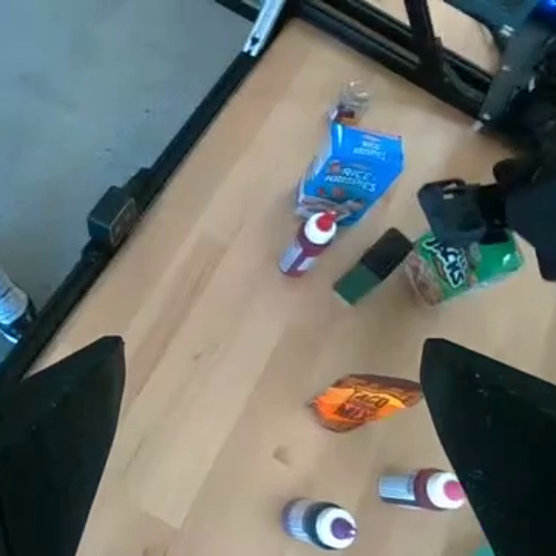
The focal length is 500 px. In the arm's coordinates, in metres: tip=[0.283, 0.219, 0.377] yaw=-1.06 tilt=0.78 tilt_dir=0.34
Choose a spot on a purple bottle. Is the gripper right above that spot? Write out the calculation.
Purple bottle: at (320, 524)
Where the gripper would land: (172, 458)
Offset right in the image ≈ 0.111 m
Offset up in the image ≈ -0.051 m
Image right, in the arm's axes = (cos(yaw), sin(yaw)) = (cos(-1.06), sin(-1.06)) = (0.489, -0.872)
Image up, in the arm's axes = (-sin(yaw), cos(yaw)) = (0.872, 0.489)
Move = offset right × image right + offset up × image up = 0.111 × (0.489, -0.872) + (-0.051) × (0.872, 0.489) = (0.010, -0.122) m
Goal = tip + move = (0.283, 0.219) + (0.010, -0.122) = (0.293, 0.097) m
Length of the move = √(0.010² + (-0.122)²) = 0.122 m
Lined up (within 0.02 m)? 0.122 ≥ 0.02, so no
